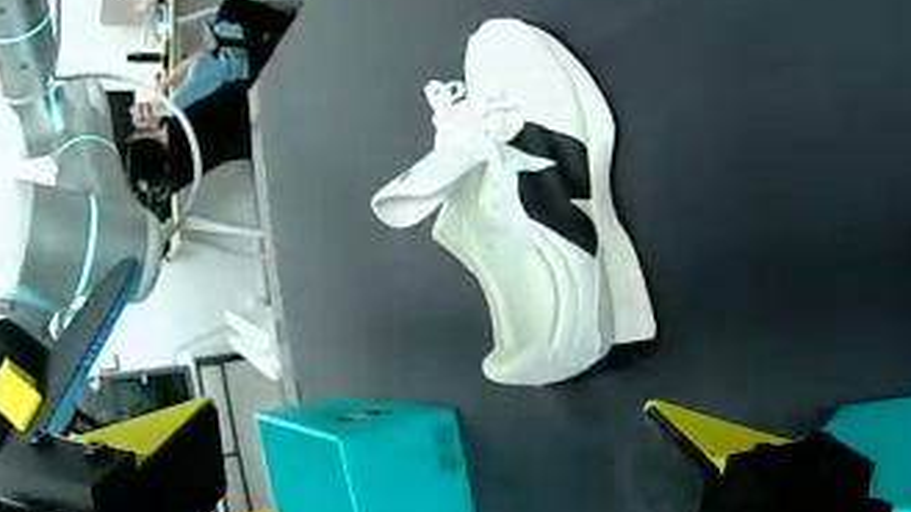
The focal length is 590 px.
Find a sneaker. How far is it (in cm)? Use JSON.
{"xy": [513, 175], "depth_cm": 39.3}
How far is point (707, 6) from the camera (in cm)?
34.6
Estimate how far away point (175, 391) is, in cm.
255.6
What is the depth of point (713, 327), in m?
0.352
